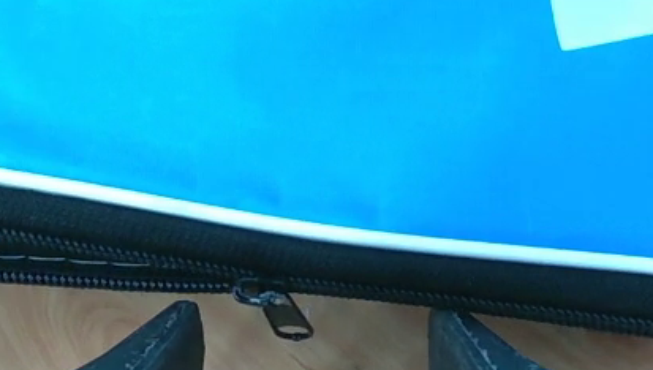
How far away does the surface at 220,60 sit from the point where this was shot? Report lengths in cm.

15 centimeters

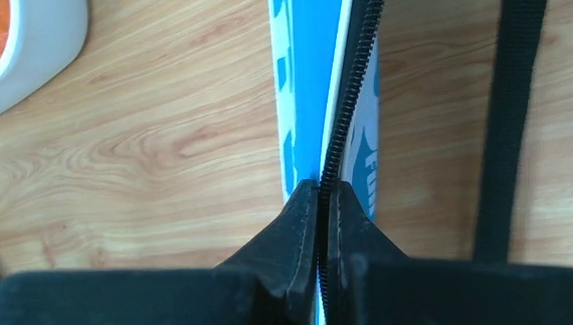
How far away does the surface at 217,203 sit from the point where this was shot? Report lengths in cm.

36 centimeters

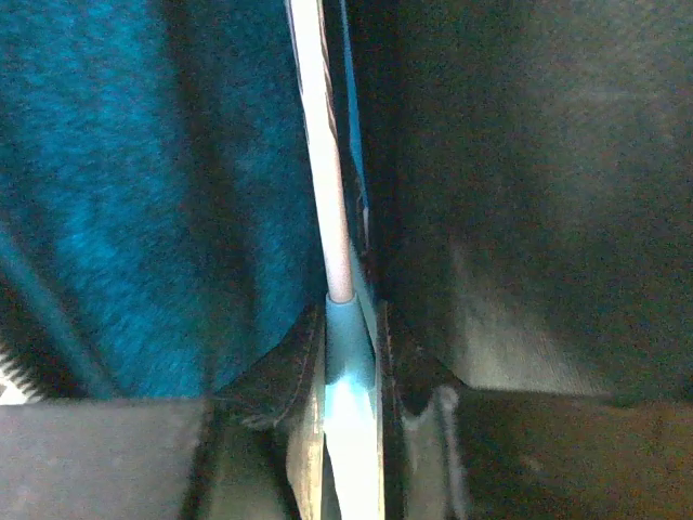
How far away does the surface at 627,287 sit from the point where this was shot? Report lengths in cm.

9 centimeters

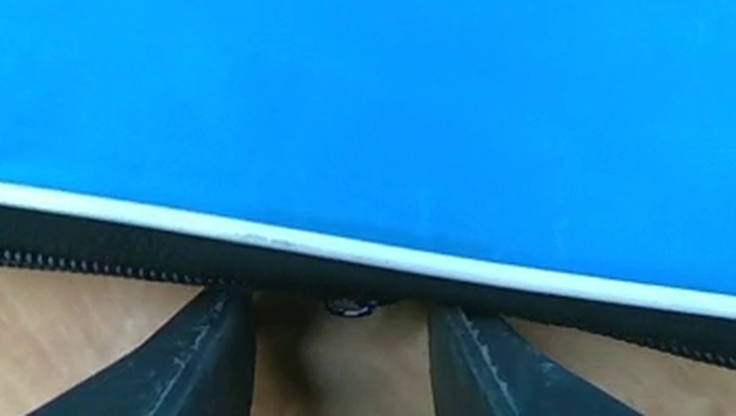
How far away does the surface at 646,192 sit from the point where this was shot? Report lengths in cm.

12 centimeters

